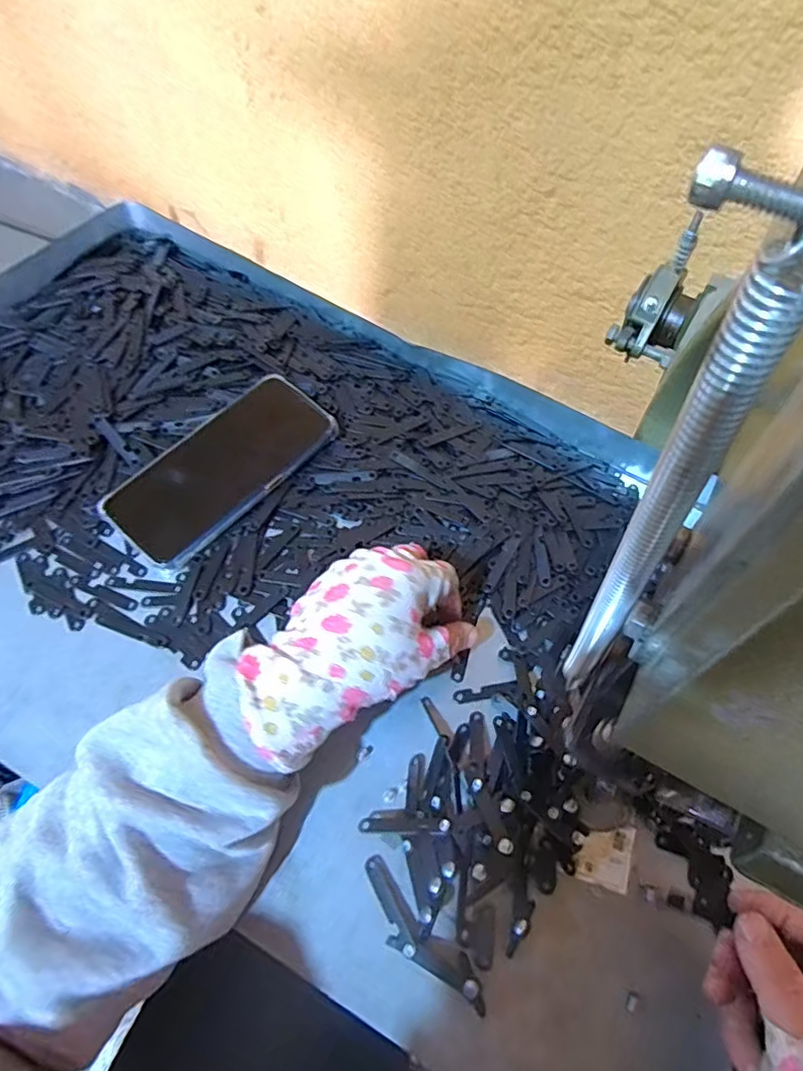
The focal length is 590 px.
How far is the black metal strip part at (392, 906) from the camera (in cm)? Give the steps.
Endpoints: (378, 855), (411, 958)
Real span: about 5.8 cm
Span in pixels = sqrt((411 - 378)^2 + (958 - 855)^2) = 108 px
Distance = focal length * real span / span in pixels = 590 * 5.8 / 108 = 31.7 cm
